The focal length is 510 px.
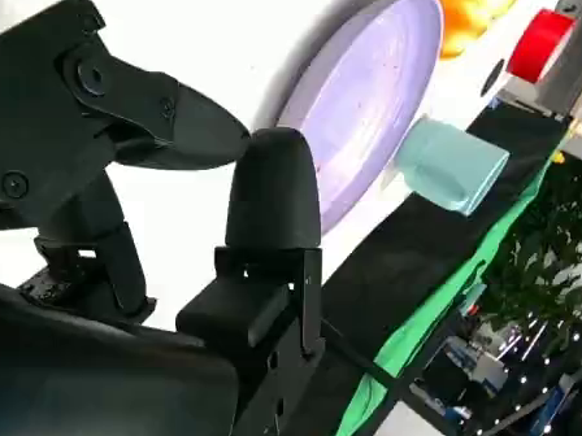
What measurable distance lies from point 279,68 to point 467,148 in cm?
31.4

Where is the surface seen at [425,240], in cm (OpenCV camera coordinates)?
(26.3, 4.6, 103.0)

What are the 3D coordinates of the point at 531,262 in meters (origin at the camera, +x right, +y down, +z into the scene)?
(1.885, 0.358, 4.140)

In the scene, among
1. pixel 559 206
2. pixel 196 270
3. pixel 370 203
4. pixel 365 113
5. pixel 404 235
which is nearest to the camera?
pixel 196 270

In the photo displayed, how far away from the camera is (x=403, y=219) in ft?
3.458

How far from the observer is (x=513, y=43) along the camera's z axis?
2.409 feet

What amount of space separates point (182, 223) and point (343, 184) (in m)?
0.187

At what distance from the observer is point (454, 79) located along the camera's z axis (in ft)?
1.932

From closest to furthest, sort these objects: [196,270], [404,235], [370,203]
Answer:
[196,270], [370,203], [404,235]

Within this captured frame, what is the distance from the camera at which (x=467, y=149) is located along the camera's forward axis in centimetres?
53.5

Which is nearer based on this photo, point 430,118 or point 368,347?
point 430,118

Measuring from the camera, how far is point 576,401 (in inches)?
216.70

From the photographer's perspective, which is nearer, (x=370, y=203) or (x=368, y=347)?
(x=370, y=203)

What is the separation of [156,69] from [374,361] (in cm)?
82.8

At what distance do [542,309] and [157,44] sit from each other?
4.612m

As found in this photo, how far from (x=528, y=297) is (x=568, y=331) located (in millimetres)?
884

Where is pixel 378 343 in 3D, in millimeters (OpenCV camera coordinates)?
(160, 232, 944)

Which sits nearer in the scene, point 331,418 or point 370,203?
point 370,203

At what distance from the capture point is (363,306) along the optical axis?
981 mm

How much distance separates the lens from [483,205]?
41.39 inches

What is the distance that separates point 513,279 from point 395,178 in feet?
13.240

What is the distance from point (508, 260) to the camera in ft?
13.816

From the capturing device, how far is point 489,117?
1142mm
